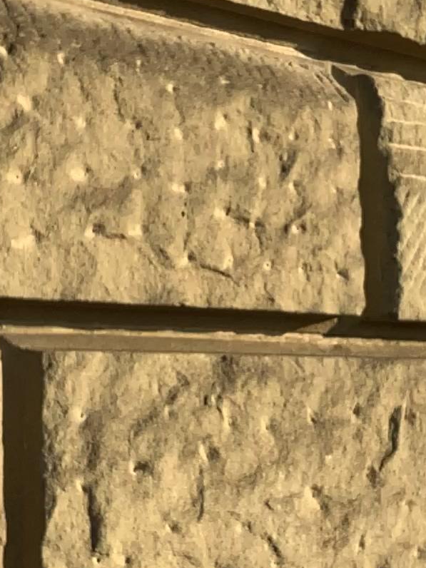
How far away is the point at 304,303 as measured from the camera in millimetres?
1817

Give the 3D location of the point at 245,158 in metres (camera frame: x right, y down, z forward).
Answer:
(0.05, -0.19, 1.77)

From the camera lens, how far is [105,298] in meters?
1.60

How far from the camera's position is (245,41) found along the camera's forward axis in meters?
1.85

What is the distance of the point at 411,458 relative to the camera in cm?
193

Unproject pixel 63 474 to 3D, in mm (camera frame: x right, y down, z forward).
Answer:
(-200, 255, 1534)

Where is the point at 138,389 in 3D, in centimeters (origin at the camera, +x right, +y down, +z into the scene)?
(-11, 15, 162)

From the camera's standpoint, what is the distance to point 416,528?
6.35ft

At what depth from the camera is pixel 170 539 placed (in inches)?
64.5

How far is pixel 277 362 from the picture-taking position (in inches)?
70.2

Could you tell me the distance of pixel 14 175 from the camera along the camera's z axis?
1525mm

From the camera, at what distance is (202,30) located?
5.93 ft
